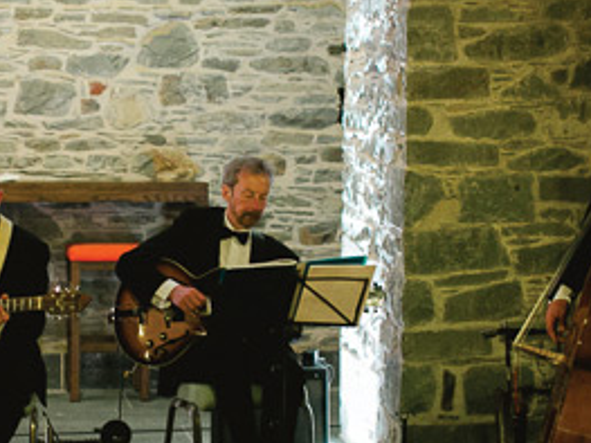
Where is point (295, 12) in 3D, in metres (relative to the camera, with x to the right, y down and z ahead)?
(0.00, -1.30, 8.38)

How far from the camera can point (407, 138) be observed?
223 inches

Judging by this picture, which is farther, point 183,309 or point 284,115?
point 284,115

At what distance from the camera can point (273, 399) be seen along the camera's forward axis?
17.0 ft

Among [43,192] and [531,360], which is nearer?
[531,360]

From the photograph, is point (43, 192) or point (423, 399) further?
point (43, 192)

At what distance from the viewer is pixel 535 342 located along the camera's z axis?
581cm

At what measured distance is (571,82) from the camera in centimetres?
582

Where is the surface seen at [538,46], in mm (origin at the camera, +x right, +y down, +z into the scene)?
(1019, -741, 5784)

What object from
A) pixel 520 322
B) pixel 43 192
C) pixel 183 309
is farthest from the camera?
pixel 43 192

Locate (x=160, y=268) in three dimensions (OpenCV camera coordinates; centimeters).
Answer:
(-50, 18, 498)

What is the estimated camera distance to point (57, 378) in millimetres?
8136

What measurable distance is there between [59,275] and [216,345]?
122 inches

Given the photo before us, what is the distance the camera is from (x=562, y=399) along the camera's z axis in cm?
419

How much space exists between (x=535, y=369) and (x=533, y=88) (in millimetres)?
1194

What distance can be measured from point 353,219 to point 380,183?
18.3 inches

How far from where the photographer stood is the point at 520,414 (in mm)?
5116

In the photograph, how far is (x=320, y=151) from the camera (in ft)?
27.9

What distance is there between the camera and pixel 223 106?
8308mm

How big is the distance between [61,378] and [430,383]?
3110 mm

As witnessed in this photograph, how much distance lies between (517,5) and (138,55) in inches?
120

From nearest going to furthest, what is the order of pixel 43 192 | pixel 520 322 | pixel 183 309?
pixel 183 309
pixel 520 322
pixel 43 192

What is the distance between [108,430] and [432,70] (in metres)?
2.01
